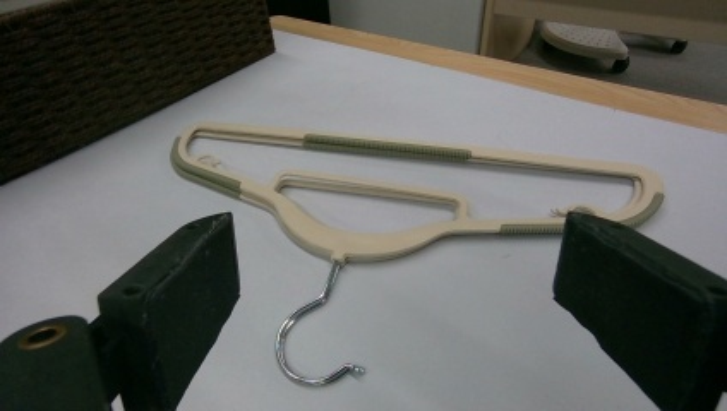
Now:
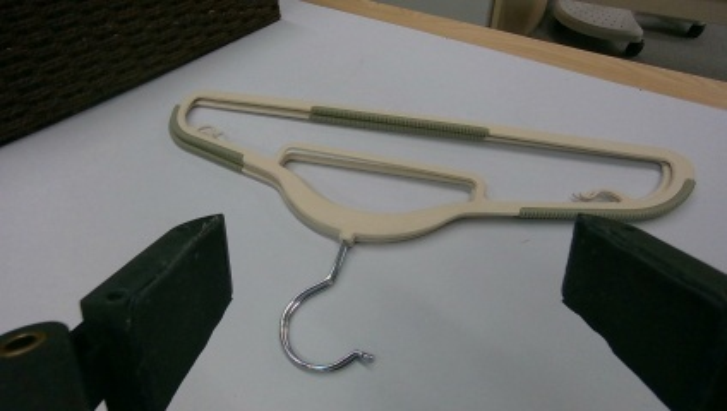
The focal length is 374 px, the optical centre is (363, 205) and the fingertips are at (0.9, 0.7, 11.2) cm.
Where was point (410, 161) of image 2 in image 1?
[397, 184]
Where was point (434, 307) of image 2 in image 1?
[422, 320]
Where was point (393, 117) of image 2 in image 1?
[381, 142]
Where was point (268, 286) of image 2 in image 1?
[264, 306]
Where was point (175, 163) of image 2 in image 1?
[176, 192]
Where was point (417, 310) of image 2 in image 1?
[406, 324]
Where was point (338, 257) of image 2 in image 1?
[330, 277]
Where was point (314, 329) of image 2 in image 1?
[309, 345]
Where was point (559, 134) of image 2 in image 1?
[537, 154]
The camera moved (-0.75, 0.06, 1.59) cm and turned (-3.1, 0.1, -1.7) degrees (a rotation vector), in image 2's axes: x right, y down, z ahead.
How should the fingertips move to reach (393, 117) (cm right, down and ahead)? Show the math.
Same point in image 1: (381, 142)
Lens distortion: small
Corrected for the turn = (381, 142) rotated by (3.1, -0.1, 1.7) degrees = (383, 122)
Parallax in x = 383 − 393 = -10 px
Pixels from centre = 383 − 363 = 20 px
Depth = (focal length × move right − pixels from centre × move ahead) ÷ parallax = (374 × (-0.75) − 20 × 1.59) ÷ (-10) = (-280.5 − 31.8) ÷ (-10) = -312.3 ÷ (-10) = 31.2 cm
Right of the camera = (x − centre x) × depth ÷ focal length = (393 − 363) × 31.2 ÷ 374 = 2.5 cm
Down from the camera = (y − centre y) × depth ÷ focal length = (117 − 205) × 31.2 ÷ 374 = -7.3 cm
Offset = (right, down, depth) − fingertips = (2.5, -7.3, 31.2) − (0.9, 0.7, 11.2) = (1.6, -8.0, 20.0) cm
Between the fingers? no
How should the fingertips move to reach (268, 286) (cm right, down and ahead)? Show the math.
Same point in image 1: (264, 306)
Lens distortion: small
Corrected for the turn = (264, 306) rotated by (3.1, -0.1, 1.7) degrees = (262, 282)
Parallax in x = 262 − 268 = -6 px, too small to triangulate
Depth by eye ≈ 22.0 cm
Right of the camera = (x − centre x) × depth ÷ focal length = (268 − 363) × 22.0 ÷ 374 = -5.6 cm
Down from the camera = (y − centre y) × depth ÷ focal length = (286 − 205) × 22.0 ÷ 374 = 4.8 cm
Offset = (right, down, depth) − fingertips = (-5.6, 4.8, 22.0) − (0.9, 0.7, 11.2) = (-6.5, 4.1, 10.8) cm
Between the fingers? no
